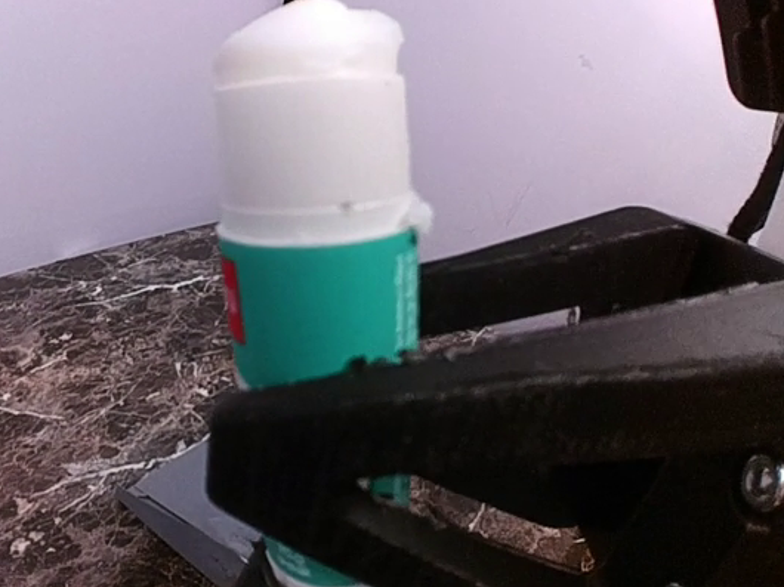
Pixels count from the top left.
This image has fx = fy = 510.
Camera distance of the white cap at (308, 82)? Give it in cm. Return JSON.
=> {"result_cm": 4.5}
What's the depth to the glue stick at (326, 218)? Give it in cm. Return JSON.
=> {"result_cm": 4.9}
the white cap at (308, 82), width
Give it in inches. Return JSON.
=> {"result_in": 0.8}
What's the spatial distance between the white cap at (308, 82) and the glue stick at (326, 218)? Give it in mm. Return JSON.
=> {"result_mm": 13}
